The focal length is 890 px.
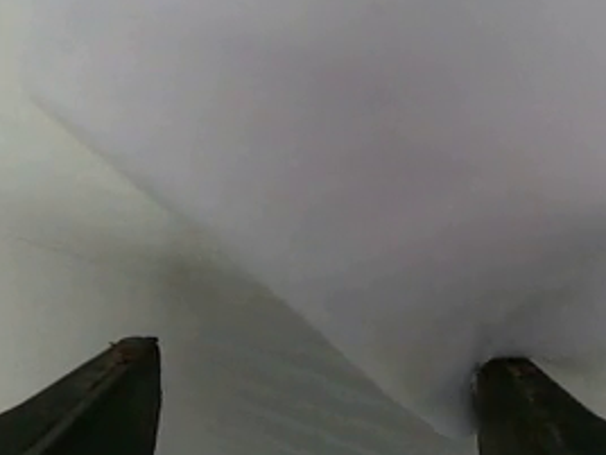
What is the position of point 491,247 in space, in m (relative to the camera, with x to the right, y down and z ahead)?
(0.030, 0.003, 0.142)

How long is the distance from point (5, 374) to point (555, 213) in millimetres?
103

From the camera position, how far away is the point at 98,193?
5.94 inches

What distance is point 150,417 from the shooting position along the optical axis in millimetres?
145

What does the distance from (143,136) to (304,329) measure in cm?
4.2

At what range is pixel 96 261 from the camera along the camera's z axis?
0.15 m

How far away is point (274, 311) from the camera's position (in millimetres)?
152

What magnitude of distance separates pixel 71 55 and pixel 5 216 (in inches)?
1.23

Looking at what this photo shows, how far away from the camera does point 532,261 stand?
14.1 centimetres

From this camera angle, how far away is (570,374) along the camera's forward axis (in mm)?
147

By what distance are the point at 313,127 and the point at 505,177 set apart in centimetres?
3.1

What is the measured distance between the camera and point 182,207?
0.15 m

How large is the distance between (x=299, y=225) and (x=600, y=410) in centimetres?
6.0

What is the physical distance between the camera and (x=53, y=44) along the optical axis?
14.4 cm

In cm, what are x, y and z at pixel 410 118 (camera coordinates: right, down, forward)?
(1.7, -1.7, 13.8)

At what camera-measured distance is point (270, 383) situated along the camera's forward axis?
15.7 centimetres

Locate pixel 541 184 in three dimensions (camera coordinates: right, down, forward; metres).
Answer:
(0.037, -0.007, 0.137)

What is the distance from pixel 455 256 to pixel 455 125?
0.02 m
